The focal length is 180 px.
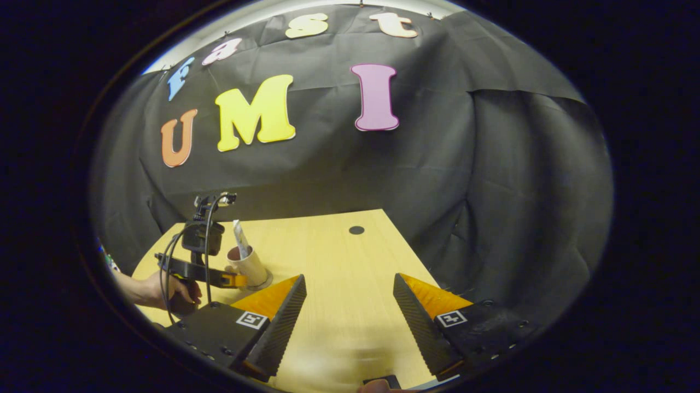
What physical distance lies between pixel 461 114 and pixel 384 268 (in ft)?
2.700

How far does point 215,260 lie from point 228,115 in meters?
0.630

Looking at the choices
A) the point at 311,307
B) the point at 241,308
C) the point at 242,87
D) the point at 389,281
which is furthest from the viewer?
the point at 242,87

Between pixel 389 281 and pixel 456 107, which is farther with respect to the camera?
pixel 456 107

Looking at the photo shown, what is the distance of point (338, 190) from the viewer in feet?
2.355

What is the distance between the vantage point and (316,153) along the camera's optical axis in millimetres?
639

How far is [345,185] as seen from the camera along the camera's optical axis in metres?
0.713

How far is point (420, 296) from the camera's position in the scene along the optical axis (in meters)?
0.096

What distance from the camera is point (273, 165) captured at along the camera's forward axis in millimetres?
629

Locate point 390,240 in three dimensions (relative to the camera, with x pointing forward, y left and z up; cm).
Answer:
(53.0, -12.4, -14.3)

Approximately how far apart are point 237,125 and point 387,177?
26.91 inches

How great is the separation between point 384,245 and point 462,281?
772 mm

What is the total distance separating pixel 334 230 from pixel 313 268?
0.675 feet

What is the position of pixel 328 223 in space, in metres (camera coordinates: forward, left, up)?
(0.649, 0.085, -0.096)

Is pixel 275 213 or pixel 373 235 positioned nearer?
pixel 373 235

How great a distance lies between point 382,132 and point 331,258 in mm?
550

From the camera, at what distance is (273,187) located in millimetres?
668

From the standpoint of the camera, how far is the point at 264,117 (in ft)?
1.772

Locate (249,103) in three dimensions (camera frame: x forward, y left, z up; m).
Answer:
(0.498, 0.404, 0.438)

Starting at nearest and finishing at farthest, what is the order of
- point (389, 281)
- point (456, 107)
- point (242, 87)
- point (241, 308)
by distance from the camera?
point (241, 308)
point (389, 281)
point (242, 87)
point (456, 107)

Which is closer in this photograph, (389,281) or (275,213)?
(389,281)

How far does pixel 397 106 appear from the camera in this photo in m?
0.590

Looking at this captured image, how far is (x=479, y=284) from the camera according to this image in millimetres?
670
